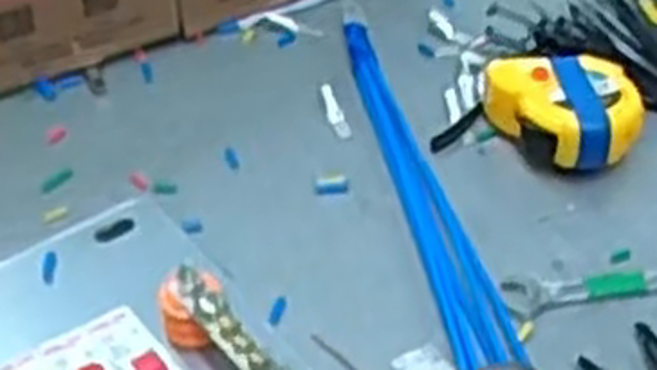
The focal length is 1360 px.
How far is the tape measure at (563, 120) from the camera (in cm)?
70.3
